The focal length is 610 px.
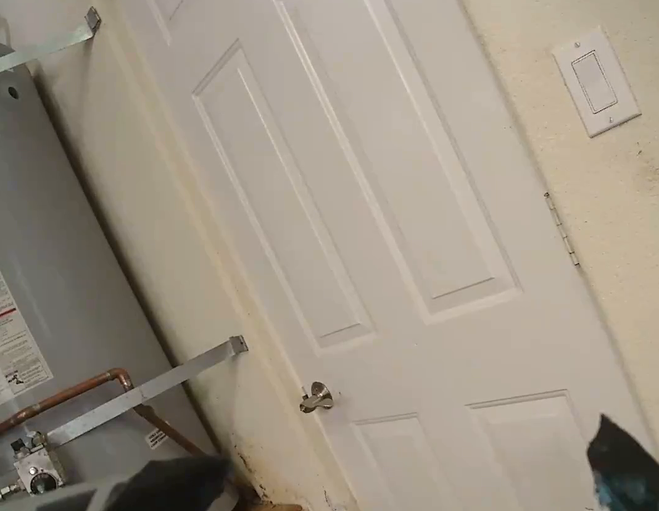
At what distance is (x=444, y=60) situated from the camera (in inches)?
33.96

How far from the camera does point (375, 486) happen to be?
4.424ft

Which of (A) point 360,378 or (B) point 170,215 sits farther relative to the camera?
(B) point 170,215

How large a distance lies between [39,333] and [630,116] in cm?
131.6

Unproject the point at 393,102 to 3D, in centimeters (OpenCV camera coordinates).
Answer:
(10.0, -24.7, 96.4)

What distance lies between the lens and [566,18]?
2.217 ft

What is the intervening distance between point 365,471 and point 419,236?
64.1 cm

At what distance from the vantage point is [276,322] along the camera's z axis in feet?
4.659

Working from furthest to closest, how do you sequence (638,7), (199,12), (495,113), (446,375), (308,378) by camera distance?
(308,378) → (199,12) → (446,375) → (495,113) → (638,7)

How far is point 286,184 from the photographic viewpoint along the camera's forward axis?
4.023 ft

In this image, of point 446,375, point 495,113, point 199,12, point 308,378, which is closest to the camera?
point 495,113

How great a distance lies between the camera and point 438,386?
1.094 meters

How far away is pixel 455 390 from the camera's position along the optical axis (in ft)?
3.486

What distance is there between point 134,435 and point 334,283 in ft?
2.127

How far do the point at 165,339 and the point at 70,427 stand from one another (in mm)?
453

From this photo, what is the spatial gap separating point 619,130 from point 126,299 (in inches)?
53.46

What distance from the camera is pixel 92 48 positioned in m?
1.542

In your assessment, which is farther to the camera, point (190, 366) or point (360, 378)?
point (190, 366)

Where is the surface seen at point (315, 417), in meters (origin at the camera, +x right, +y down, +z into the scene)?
(-0.040, 0.386, 1.434)

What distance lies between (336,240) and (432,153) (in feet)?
1.002

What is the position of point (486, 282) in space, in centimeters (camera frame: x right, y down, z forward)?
(24.7, 3.8, 93.7)

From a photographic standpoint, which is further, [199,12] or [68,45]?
[68,45]

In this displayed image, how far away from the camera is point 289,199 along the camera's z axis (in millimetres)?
1236
